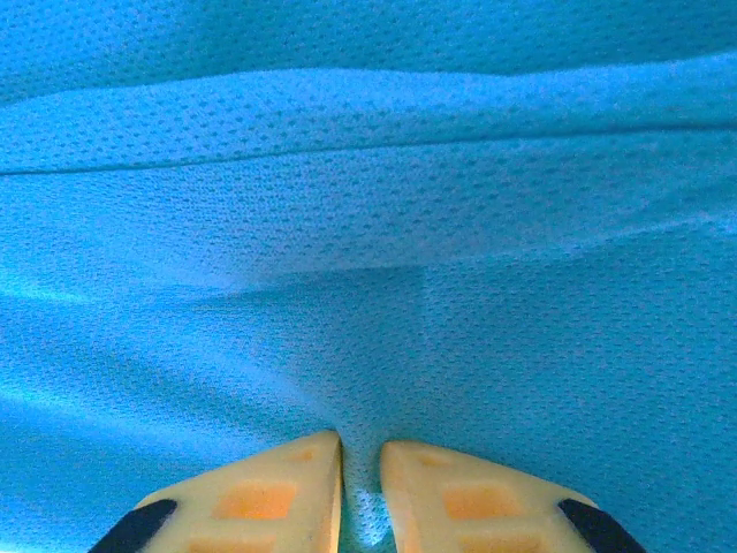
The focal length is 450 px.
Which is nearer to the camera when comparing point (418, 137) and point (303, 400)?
point (418, 137)

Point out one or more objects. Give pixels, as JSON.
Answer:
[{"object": "teal mesh cloth", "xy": [369, 173]}]

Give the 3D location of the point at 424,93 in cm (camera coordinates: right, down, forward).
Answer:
(0.8, -2.5, 6.1)

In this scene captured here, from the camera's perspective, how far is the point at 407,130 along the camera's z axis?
62mm

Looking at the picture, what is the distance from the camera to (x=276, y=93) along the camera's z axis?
0.206ft

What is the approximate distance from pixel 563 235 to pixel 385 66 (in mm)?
36

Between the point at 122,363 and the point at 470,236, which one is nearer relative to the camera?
the point at 470,236

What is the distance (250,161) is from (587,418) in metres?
0.069

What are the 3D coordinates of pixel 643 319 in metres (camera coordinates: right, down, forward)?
(0.043, 0.006, 0.071)

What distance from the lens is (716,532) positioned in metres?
0.074

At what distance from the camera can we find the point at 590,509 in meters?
0.061

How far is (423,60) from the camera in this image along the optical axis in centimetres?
6.4

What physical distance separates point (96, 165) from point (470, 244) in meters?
0.061

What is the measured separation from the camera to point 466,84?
2.39 inches

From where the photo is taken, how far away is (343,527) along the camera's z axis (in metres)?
0.093

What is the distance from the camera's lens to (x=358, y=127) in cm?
6.3

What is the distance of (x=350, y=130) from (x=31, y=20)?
54 millimetres
